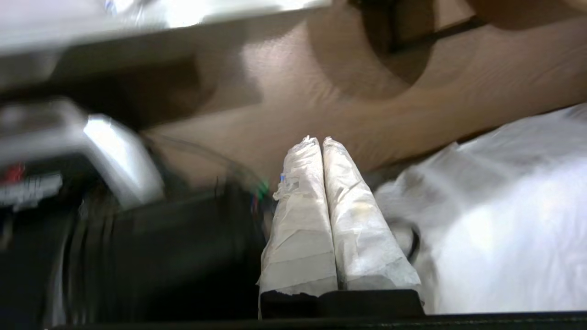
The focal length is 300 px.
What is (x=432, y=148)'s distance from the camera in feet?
3.832

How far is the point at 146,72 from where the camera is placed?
831 mm

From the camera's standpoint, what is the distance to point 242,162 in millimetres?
945

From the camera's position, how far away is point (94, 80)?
788mm

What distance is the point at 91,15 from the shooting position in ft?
1.344

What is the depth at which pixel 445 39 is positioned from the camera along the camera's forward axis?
112.6 cm
